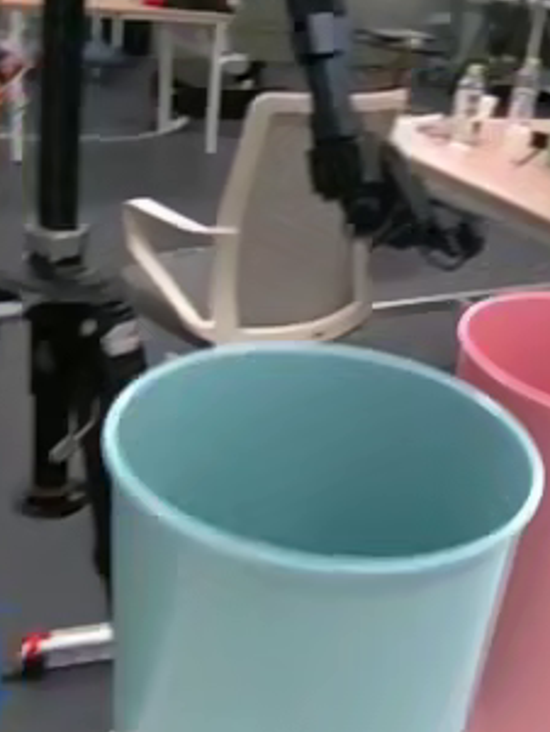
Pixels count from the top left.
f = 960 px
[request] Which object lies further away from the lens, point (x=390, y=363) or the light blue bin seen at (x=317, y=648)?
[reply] point (x=390, y=363)
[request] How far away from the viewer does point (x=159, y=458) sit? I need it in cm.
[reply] 40.4 cm
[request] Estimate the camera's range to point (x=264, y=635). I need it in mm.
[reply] 303 mm
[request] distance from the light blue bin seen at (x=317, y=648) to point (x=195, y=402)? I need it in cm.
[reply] 14.3 cm
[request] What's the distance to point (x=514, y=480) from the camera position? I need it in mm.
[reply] 369 mm
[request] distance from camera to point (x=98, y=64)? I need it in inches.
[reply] 258.4 in
